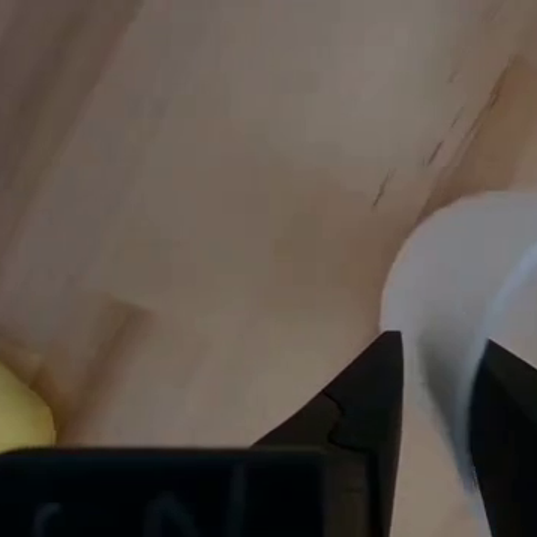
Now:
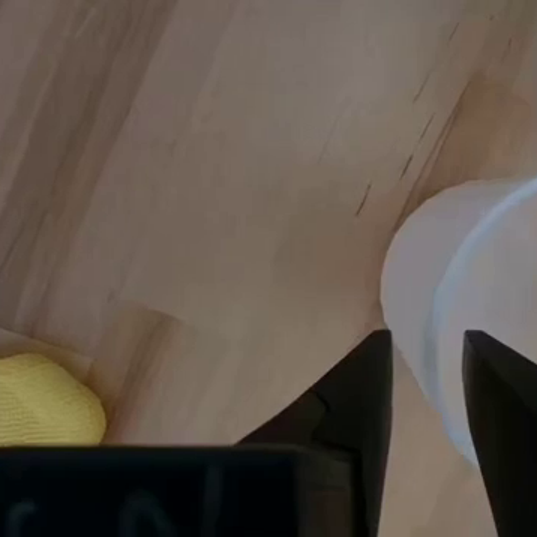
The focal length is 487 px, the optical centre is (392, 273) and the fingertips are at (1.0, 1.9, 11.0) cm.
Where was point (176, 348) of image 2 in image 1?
[147, 348]
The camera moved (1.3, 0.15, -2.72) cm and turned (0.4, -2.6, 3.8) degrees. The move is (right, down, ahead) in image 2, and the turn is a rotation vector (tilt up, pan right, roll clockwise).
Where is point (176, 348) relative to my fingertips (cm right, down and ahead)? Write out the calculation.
Match in image 1: (147, 348)
Lens distortion: small
With the camera's turn undone = (147, 348) rotated by (-0.4, 2.6, -3.8) degrees = (179, 365)
Parallax in y = 365 − 348 = 17 px
Pixels from centre = 365 − 273 = 92 px
Depth = (focal length × move down − pixels from centre × move ahead) ÷ parallax = (487 × 0.15 − 92 × (-2.72)) ÷ 17 = (73.05 − (-250.24)) ÷ 17 = 323.29 ÷ 17 = 19.0 cm
Right of the camera = (x − centre x) × depth ÷ focal length = (176 − 392) × 19.0 ÷ 487 = -8.4 cm
Down from the camera = (y − centre y) × depth ÷ focal length = (348 − 273) × 19.0 ÷ 487 = 2.9 cm
From the fingertips = (right, down, depth) − fingertips = (-8.4, 2.9, 19.0) − (1.0, 1.9, 11.0) = (-9.4, 1.0, 8.0) cm
Between the fingers? no
